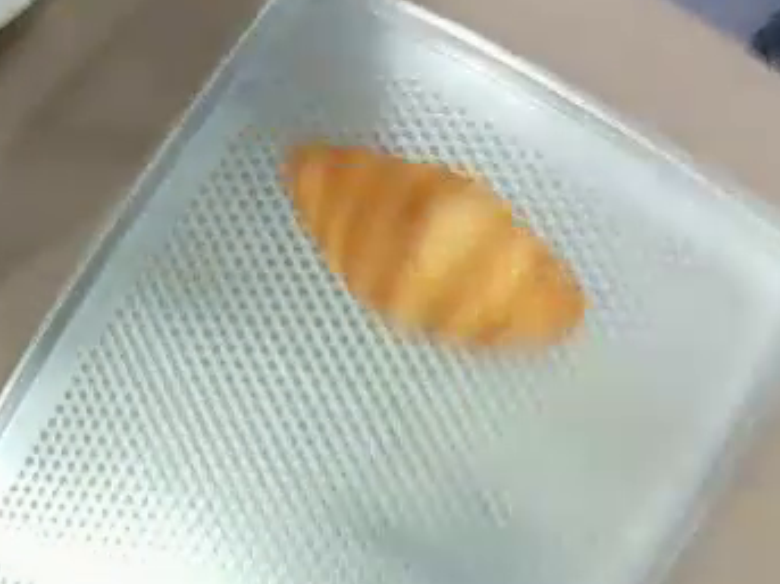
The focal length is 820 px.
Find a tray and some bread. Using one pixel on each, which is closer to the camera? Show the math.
Tray: at (289, 523), depth ≈ 37.5 cm
Bread: at (421, 239), depth ≈ 32.2 cm
Comparison: 32.2 < 37.5
Closer to the camera: bread
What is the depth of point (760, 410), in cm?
32.8
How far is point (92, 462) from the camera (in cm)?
39.6
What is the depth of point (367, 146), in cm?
37.8
